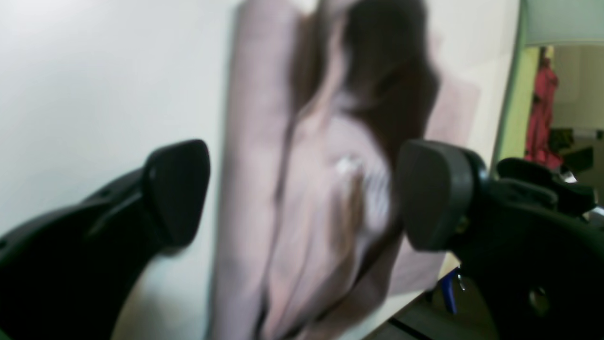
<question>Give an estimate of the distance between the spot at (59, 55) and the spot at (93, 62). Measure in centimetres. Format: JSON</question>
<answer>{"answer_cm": 0.7}</answer>
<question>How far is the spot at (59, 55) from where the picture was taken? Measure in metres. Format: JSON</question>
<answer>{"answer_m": 0.072}</answer>
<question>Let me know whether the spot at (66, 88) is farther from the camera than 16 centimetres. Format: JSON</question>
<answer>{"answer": false}</answer>
